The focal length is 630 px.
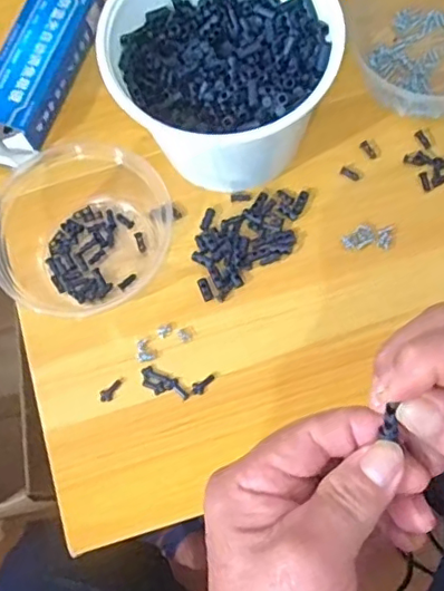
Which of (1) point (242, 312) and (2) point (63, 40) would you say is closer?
(1) point (242, 312)

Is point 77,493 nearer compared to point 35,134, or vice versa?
point 77,493

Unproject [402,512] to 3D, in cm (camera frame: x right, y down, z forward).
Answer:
(7.3, 8.8, 24.7)

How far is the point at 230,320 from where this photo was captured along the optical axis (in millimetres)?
494

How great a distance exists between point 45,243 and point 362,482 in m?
0.36

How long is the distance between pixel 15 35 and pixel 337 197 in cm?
30.8

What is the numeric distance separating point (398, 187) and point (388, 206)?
0.066ft

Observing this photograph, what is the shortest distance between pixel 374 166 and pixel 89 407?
0.983 ft

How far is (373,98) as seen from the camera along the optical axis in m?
0.53

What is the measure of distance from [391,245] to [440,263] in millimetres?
41

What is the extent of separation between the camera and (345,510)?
0.756ft

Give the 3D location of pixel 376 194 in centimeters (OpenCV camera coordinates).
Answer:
(12.6, -8.2, 51.1)

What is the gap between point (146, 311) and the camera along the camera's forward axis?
49.8 cm

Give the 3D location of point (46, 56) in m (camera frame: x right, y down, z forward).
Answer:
(-0.147, -0.200, 0.546)

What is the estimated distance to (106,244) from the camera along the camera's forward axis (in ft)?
1.70

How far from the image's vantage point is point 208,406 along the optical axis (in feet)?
1.54

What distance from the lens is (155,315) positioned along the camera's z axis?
0.50 metres

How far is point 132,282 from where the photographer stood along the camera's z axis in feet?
1.66

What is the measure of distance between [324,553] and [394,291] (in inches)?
12.03

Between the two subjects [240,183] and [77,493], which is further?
[240,183]

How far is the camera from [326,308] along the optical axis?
1.610 ft
